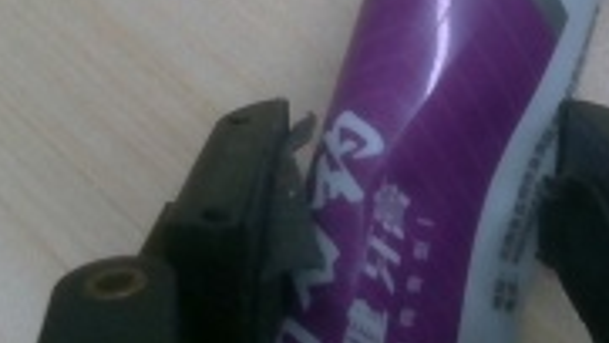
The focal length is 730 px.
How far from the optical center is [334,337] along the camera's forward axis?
3.11 inches

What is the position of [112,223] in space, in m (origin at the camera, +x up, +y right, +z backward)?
(-0.009, -0.032, -0.127)

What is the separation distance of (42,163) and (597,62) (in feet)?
0.314

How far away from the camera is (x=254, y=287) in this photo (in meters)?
0.073

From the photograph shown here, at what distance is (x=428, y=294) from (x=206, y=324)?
36mm

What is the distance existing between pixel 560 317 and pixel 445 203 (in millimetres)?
46

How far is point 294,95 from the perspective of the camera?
12.4 cm

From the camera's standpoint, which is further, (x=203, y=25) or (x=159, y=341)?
(x=203, y=25)

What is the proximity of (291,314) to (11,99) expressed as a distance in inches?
2.94

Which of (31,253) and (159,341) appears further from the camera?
(31,253)

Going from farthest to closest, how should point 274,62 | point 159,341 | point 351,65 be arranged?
1. point 274,62
2. point 351,65
3. point 159,341

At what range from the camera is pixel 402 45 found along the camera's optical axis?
7.9 cm

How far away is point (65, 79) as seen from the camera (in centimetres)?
12.8

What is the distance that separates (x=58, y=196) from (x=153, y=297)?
0.069 meters

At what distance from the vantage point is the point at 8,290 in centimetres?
12.9

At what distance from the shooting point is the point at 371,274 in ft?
0.262

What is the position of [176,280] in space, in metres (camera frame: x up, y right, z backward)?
(-0.010, -0.012, -0.071)

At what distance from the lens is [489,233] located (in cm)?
8.6

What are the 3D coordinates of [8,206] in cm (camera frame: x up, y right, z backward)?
(-0.6, -5.0, -12.9)

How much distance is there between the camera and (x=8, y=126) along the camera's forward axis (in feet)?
0.423

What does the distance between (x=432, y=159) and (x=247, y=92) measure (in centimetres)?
5.2

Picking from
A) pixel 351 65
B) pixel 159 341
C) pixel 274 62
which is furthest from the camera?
pixel 274 62

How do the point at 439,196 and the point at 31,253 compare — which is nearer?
the point at 439,196
